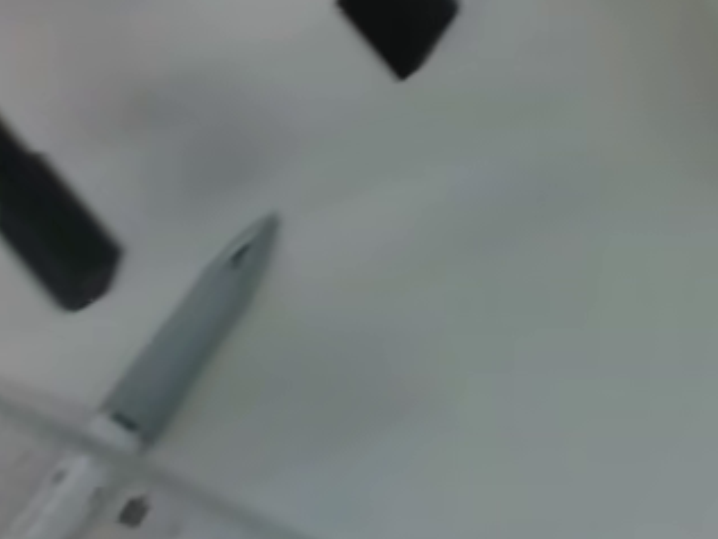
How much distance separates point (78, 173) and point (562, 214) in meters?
0.113

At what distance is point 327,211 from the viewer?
309 mm

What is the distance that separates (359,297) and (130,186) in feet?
0.205

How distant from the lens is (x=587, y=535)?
0.264 metres

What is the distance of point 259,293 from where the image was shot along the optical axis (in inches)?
11.92

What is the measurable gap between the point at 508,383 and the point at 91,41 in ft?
0.450

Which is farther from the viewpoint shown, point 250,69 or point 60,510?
point 250,69

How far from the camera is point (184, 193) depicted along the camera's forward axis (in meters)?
0.318

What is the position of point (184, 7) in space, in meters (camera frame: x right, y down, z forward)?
(-0.042, -0.063, 0.342)

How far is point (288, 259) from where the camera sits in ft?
1.001

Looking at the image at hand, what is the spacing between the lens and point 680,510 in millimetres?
262

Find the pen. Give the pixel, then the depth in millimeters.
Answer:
(186, 349), 296 millimeters

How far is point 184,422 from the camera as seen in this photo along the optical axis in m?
0.292

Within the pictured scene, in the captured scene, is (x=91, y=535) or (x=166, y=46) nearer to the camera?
(x=91, y=535)

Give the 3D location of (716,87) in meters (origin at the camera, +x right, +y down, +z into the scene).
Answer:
(0.080, -0.041, 0.303)

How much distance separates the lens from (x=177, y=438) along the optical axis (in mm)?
291

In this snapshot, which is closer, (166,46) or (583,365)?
(583,365)

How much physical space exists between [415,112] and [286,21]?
0.138 feet
